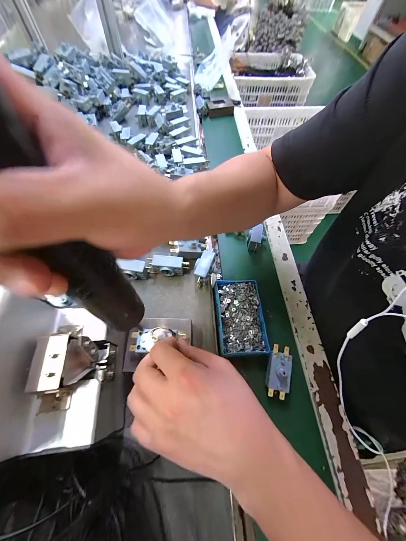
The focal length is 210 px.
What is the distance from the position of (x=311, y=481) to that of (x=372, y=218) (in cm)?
25.8

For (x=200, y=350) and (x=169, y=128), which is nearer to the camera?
(x=200, y=350)

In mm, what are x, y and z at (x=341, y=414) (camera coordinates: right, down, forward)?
(183, 191, 273)

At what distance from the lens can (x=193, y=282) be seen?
32.4cm

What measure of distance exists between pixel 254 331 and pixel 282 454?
16.8 cm

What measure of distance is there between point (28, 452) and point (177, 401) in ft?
0.425

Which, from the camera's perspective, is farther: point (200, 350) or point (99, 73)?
point (99, 73)

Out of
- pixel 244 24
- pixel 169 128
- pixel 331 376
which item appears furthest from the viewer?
pixel 244 24

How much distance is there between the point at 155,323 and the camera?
0.272 metres

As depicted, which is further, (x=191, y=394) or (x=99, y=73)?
(x=99, y=73)

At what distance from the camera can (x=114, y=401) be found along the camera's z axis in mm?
212

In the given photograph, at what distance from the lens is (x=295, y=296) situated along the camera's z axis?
1.161 feet

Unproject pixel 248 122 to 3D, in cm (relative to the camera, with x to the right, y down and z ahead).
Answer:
(20.7, -67.5, 94.4)

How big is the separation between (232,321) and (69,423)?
8.84 inches

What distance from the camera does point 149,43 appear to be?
0.847 metres

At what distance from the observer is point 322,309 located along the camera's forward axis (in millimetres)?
335

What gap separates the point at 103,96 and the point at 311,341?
736 mm

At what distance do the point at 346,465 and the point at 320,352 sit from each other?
12.7 cm

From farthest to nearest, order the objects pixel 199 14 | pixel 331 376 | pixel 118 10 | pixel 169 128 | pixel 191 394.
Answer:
pixel 199 14 > pixel 118 10 > pixel 169 128 > pixel 331 376 > pixel 191 394

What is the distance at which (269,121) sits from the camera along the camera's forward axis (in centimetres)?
95.2

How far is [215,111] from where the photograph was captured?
61.6 cm

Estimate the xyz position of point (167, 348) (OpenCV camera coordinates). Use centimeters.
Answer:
(-3.4, 7.4, 19.5)

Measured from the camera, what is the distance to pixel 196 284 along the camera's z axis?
32.4 cm
